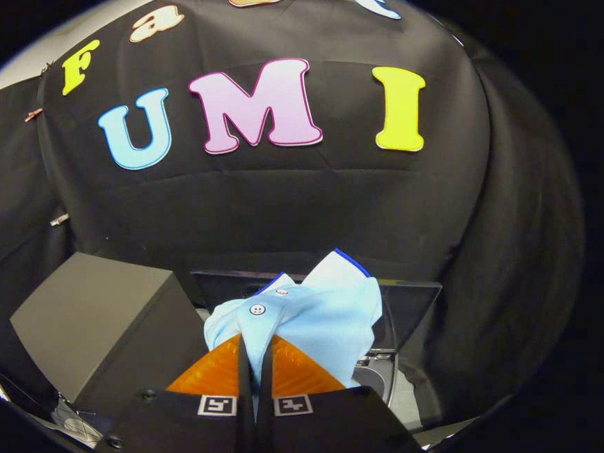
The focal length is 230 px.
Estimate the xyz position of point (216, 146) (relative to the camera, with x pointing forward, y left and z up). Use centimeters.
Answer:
(67.3, 26.9, 31.0)

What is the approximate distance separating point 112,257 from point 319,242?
1124mm

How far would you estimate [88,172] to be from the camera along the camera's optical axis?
68.0 centimetres

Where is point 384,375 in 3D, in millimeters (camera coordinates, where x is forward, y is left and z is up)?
(351, -192, -338)

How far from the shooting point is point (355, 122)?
2.049 ft

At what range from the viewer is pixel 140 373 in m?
0.217

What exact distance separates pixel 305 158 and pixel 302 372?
0.692m

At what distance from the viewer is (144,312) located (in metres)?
0.261

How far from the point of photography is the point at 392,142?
2.136 feet

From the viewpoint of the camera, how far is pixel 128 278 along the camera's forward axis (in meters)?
0.311

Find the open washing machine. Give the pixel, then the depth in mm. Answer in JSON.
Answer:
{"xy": [406, 310], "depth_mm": 312}

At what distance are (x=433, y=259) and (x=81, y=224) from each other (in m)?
1.761

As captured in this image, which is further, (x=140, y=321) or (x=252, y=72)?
(x=252, y=72)

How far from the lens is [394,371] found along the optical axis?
34.9cm

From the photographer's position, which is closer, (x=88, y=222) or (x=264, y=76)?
(x=264, y=76)

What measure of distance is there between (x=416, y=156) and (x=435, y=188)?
0.517 feet

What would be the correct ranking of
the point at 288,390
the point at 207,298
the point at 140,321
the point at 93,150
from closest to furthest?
the point at 288,390, the point at 140,321, the point at 207,298, the point at 93,150

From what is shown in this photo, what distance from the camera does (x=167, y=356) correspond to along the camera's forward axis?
0.288m
